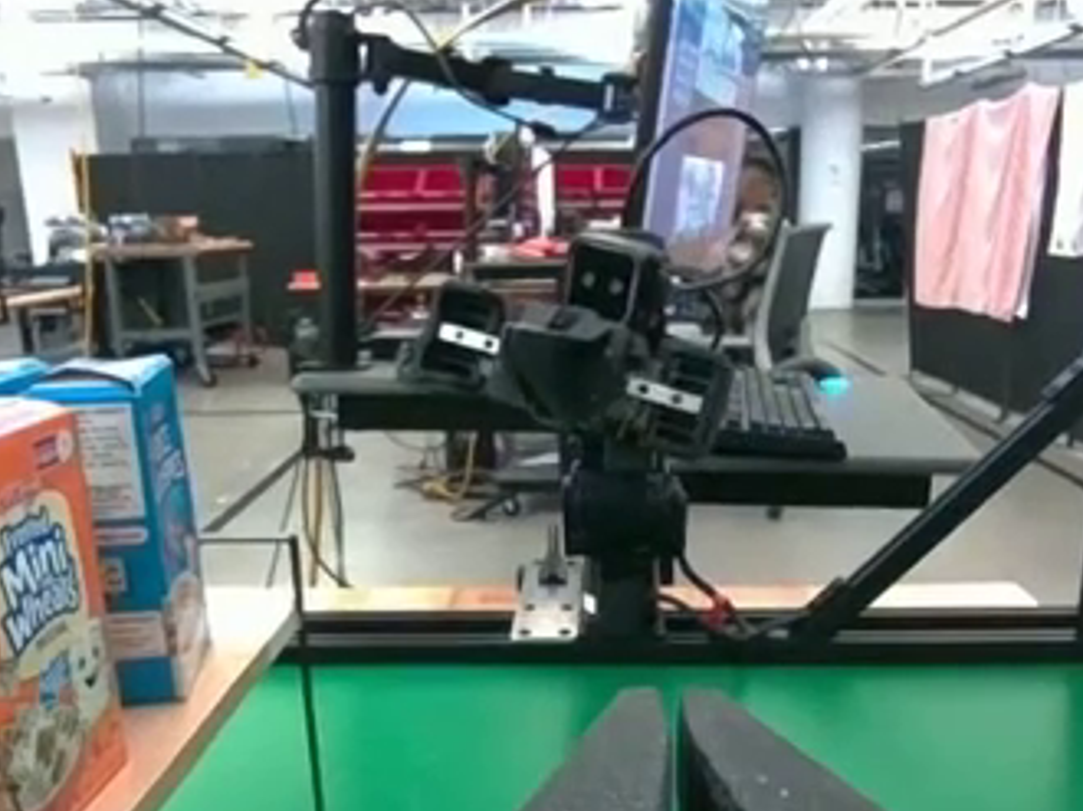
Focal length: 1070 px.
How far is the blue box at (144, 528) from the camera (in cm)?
39.9
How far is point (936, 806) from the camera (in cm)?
60.2
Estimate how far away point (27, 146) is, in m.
4.798
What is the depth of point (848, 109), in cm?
483.5
